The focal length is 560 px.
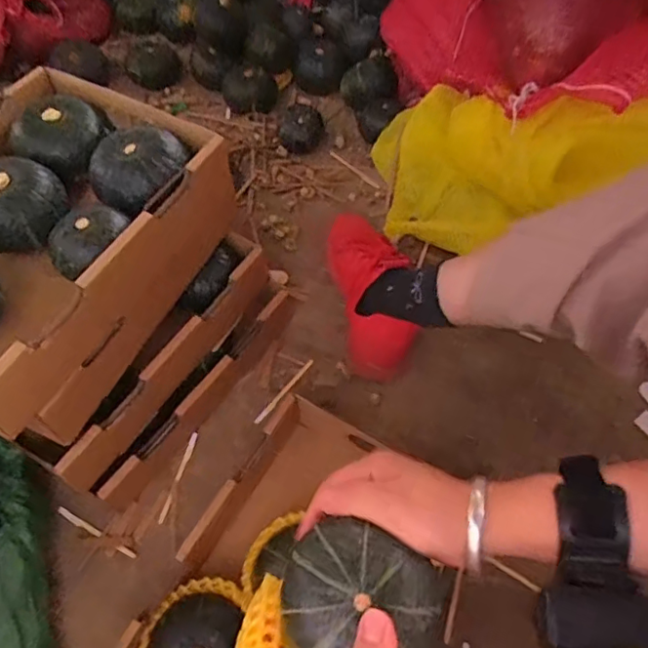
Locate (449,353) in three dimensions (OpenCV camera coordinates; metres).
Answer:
(0.156, 0.037, 0.700)

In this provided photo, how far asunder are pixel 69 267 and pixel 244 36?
686 mm

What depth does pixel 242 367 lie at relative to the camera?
0.692 meters

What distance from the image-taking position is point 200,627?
0.488 m

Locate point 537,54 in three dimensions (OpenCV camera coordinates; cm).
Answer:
(23.8, -30.1, 62.7)

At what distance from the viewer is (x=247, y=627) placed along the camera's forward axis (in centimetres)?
32.8

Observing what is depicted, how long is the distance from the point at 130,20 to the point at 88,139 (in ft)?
2.316

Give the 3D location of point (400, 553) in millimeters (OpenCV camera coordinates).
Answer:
(43, 129, 316)

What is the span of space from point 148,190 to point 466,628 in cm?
51.0

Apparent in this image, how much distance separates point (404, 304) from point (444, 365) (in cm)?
12.1

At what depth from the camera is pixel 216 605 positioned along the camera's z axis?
50.4 centimetres

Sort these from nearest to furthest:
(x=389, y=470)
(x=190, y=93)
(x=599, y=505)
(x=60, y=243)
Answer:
(x=599, y=505) < (x=389, y=470) < (x=60, y=243) < (x=190, y=93)

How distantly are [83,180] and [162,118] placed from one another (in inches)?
3.79

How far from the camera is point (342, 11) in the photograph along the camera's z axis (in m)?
1.063

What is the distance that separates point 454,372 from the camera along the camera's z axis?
0.691 meters

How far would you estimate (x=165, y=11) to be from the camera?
1069 mm

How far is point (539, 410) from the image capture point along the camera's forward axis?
0.681 m

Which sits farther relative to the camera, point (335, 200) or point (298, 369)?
point (335, 200)

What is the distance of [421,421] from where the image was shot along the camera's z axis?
26.31 inches

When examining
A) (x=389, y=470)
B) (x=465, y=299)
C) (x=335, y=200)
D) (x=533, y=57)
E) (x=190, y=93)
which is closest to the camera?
(x=389, y=470)

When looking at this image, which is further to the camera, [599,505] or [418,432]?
[418,432]

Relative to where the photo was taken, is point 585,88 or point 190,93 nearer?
point 585,88

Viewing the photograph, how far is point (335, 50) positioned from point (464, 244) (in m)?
0.519
